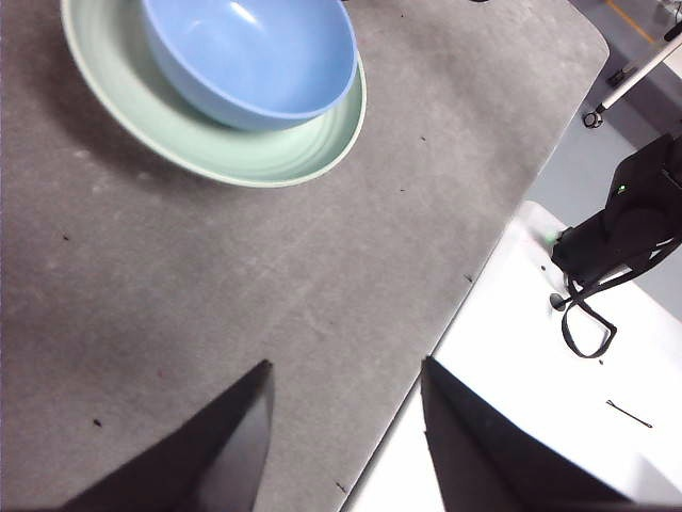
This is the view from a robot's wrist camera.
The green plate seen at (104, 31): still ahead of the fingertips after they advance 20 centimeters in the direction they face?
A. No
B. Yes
B
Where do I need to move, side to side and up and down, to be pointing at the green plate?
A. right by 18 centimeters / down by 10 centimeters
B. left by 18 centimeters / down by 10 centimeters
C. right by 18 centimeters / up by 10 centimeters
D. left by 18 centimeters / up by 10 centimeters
D
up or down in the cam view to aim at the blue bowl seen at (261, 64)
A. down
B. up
B
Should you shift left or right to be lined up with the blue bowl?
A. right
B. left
B
